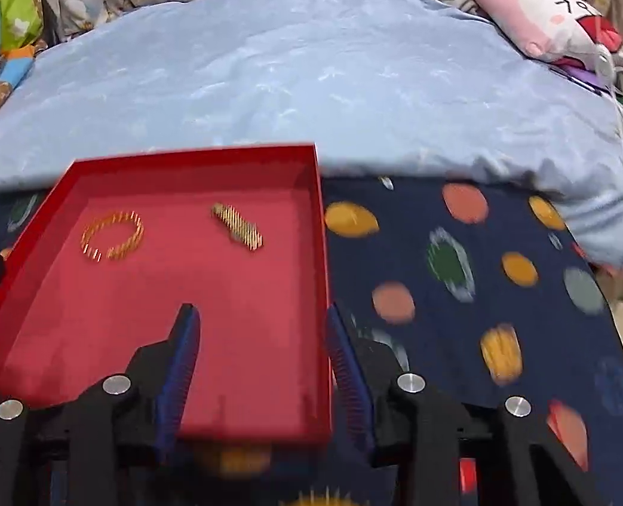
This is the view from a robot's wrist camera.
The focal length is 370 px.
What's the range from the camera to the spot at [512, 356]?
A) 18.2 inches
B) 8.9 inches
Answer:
B) 8.9 inches
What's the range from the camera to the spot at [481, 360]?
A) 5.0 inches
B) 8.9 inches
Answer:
B) 8.9 inches
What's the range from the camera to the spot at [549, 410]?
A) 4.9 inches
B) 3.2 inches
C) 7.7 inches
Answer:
C) 7.7 inches
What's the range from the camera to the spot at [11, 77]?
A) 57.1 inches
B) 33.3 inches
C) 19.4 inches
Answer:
C) 19.4 inches
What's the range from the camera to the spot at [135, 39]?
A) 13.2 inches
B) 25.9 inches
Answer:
B) 25.9 inches
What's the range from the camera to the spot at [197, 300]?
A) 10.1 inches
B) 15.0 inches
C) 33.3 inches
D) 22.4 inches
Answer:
A) 10.1 inches
